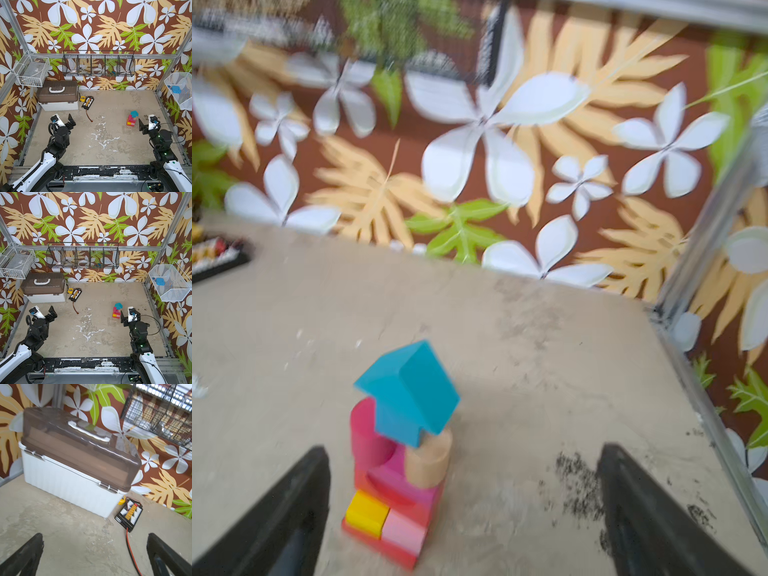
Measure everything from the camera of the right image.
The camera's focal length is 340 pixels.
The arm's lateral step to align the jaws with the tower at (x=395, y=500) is 45 mm to the left.
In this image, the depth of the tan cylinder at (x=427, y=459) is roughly 203 mm.
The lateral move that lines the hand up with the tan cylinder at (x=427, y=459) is 20 mm to the left.
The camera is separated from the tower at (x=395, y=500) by 232 mm.
